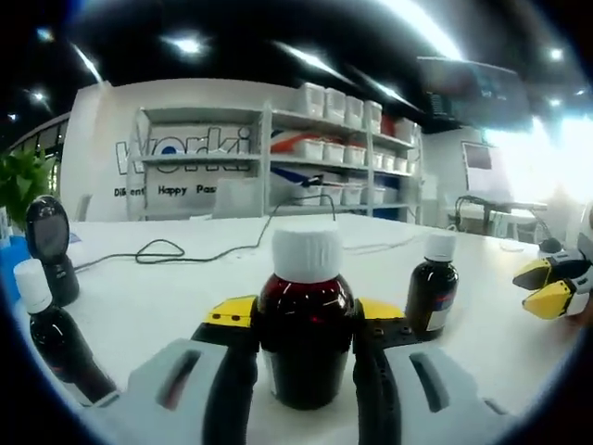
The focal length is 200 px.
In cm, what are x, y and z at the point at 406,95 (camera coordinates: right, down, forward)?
(211.8, -250.6, 301.8)

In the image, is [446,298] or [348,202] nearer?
[446,298]

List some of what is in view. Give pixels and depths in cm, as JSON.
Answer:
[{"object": "smooth white table", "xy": [184, 296], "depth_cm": 20.3}, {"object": "squat bottle", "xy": [306, 324], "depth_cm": 7.5}, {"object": "small bottle", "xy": [433, 288], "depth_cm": 12.4}]

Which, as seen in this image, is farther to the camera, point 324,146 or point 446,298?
point 324,146

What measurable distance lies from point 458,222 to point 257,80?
9.546 feet

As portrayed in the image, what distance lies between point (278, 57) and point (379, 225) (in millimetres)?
2846

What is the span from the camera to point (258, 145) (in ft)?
7.285

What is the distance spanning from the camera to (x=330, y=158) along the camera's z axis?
2315 mm

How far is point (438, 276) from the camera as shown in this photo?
0.125 m

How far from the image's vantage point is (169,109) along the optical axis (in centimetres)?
149.8

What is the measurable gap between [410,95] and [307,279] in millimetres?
4556

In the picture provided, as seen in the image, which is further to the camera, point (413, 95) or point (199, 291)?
point (413, 95)

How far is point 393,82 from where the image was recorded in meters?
2.836

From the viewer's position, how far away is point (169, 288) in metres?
0.213

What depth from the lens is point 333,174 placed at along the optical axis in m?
2.778

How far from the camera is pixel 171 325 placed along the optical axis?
0.464 ft

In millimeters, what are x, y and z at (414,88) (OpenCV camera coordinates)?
(2304, -2675, 2881)

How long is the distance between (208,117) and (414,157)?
359.7 cm
